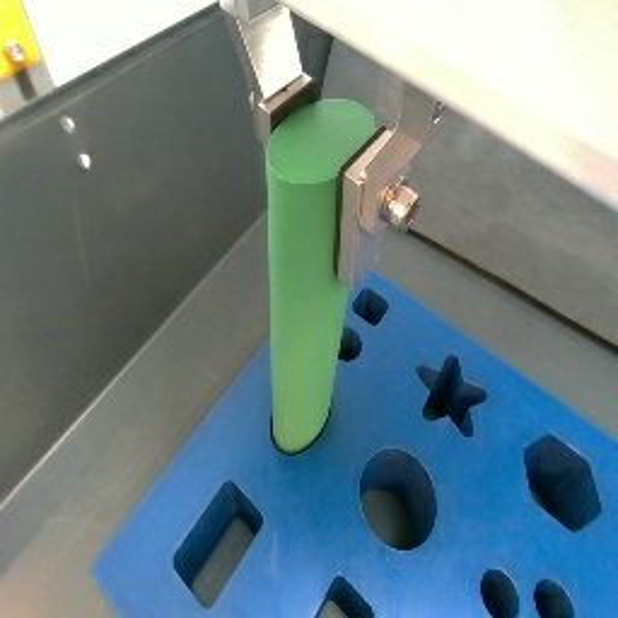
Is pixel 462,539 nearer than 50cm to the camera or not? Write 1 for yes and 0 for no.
1
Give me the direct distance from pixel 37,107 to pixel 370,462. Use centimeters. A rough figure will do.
25
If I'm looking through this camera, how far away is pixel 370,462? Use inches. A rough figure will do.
9
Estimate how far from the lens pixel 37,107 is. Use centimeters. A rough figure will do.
22
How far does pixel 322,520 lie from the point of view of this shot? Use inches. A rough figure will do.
8
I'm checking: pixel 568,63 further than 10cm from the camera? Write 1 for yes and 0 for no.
0
